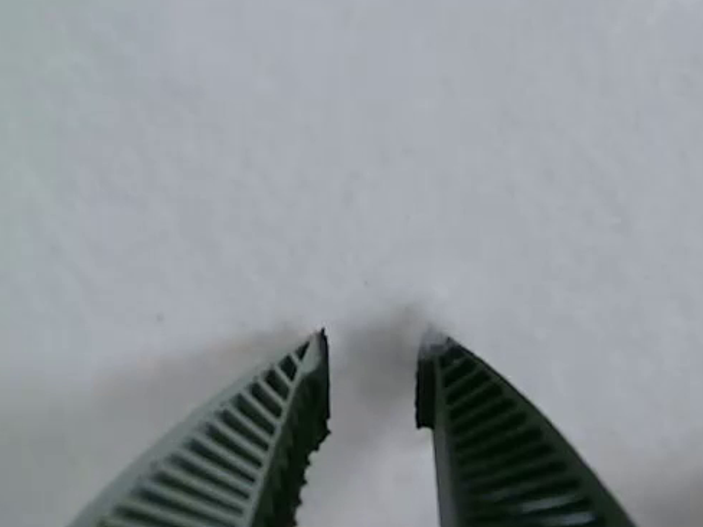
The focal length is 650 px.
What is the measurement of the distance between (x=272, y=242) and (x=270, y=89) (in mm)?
32

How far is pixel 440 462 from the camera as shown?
0.378 feet

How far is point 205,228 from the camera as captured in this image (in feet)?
0.455

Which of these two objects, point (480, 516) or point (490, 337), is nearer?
point (480, 516)

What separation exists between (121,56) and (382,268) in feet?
0.221

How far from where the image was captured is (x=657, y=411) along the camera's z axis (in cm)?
14.0

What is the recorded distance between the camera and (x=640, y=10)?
119 mm

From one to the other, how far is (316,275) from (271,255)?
1.0 cm

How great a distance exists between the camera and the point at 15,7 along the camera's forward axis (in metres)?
0.126

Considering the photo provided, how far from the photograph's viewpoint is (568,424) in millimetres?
143

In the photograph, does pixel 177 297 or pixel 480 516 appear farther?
pixel 177 297

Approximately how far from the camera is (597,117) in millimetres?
129

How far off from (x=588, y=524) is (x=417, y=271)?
2.38 inches

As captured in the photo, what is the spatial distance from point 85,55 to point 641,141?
112 millimetres

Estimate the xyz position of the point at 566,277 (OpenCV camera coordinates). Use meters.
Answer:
(0.045, 0.003, 0.138)

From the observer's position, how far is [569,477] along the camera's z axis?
101 millimetres

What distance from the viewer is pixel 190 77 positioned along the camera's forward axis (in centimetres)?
12.6

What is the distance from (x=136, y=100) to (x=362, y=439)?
0.270 feet

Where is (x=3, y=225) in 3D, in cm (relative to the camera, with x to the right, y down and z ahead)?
(-7.1, -0.8, 13.4)

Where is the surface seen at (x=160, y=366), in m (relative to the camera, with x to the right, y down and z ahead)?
(-0.042, 0.022, 0.145)
